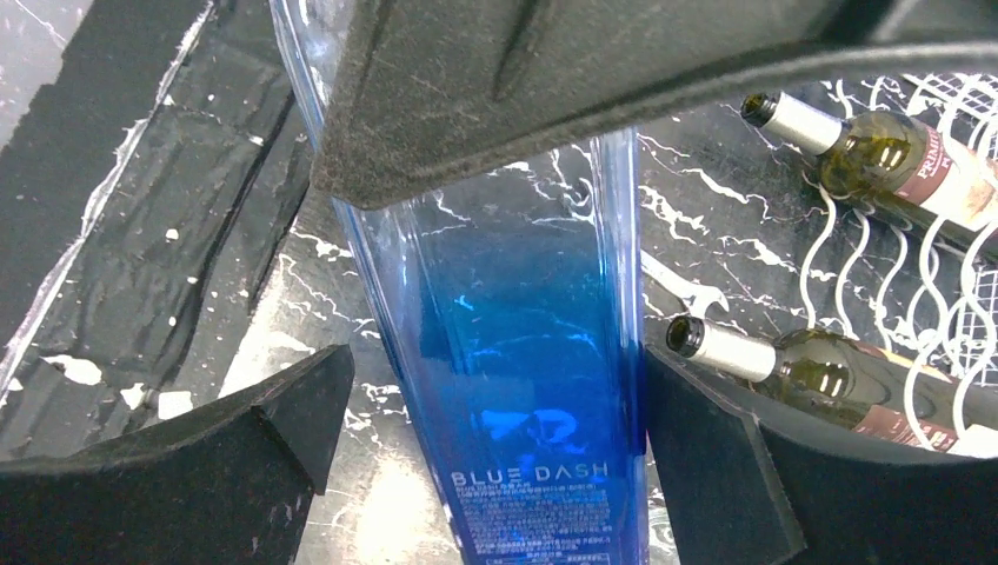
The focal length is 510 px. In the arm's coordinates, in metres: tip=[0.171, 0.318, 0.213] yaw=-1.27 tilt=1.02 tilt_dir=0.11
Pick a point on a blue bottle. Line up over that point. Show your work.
Blue bottle: pixel (497, 259)
Spot straight below the gripper: (493, 352)
Error right in the image: about -0.011 m
Error up in the image: about 0.020 m
Image right, in the arm's axes = (cos(yaw), sin(yaw)) = (cos(-1.27), sin(-1.27)) = (0.296, -0.955)
Image up, in the arm's axes = (-sin(yaw), cos(yaw)) = (0.955, 0.296)
Move = error right * image right + error up * image up = -0.011 * (0.296, -0.955) + 0.020 * (0.955, 0.296) = (0.016, 0.016) m
Goal = tip + move = (0.171, 0.318) + (0.016, 0.016) = (0.187, 0.334) m
Length of the move = sqrt(0.016^2 + 0.016^2) = 0.023 m
Already lined up (within 0.02 m)? 0.023 >= 0.02, so no
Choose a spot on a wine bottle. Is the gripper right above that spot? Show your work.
Wine bottle: pixel (819, 371)
Spot straight below the gripper: (493, 352)
Error right in the image: about 0.265 m
Error up in the image: about -0.015 m
Image right, in the arm's axes = (cos(yaw), sin(yaw)) = (cos(-1.27), sin(-1.27)) = (0.296, -0.955)
Image up, in the arm's axes = (-sin(yaw), cos(yaw)) = (0.955, 0.296)
Move = error right * image right + error up * image up = 0.265 * (0.296, -0.955) + (-0.015) * (0.955, 0.296) = (0.064, -0.258) m
Goal = tip + move = (0.171, 0.318) + (0.064, -0.258) = (0.235, 0.060) m
Length of the move = sqrt(0.064^2 + (-0.258)^2) = 0.266 m
Lined up (within 0.02 m)? 0.266 >= 0.02, so no
